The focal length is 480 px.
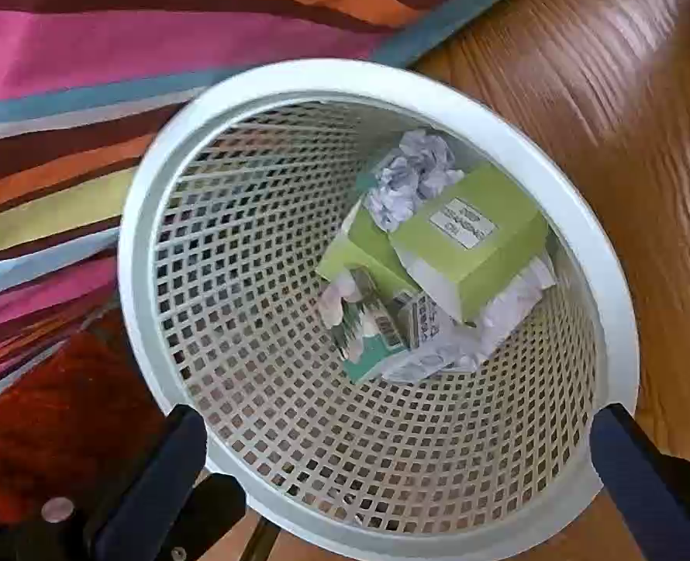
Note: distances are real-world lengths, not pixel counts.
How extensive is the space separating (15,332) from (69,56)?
0.780 ft

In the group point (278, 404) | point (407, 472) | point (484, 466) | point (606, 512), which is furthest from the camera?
point (606, 512)

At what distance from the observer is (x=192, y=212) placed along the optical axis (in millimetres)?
240

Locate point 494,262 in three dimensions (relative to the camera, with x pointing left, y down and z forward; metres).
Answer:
(-0.086, -0.010, 0.264)

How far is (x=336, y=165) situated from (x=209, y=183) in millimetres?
118

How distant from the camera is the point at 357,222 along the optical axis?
0.34 metres

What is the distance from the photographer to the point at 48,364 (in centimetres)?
31.7

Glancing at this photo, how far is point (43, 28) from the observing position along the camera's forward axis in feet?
0.28

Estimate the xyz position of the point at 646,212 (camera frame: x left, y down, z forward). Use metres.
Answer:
(-0.229, -0.052, 0.308)

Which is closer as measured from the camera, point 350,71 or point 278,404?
point 350,71

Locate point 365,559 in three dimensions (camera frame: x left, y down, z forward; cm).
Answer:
(-0.8, 15.6, 23.3)

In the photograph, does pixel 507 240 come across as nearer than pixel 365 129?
Yes

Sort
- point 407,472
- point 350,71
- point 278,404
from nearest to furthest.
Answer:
point 350,71 < point 407,472 < point 278,404

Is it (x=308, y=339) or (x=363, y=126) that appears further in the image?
(x=308, y=339)

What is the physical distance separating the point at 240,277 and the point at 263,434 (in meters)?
0.10

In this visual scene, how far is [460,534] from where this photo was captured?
0.21 m

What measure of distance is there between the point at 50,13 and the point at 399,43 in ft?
0.60

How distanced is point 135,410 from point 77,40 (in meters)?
0.30

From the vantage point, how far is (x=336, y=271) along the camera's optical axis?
347 mm

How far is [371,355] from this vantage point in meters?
0.31

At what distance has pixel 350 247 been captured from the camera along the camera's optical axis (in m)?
0.33

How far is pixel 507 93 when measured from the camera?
326 mm

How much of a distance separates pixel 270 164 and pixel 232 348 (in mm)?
118
